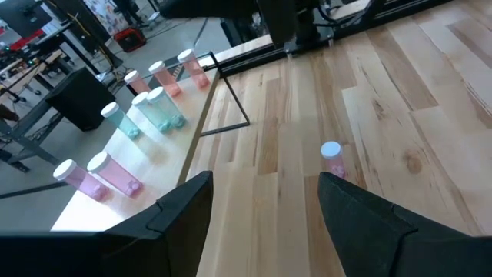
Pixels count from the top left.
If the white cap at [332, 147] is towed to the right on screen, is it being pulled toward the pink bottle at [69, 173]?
No.
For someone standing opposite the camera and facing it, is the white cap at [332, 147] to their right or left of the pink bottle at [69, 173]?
Left.
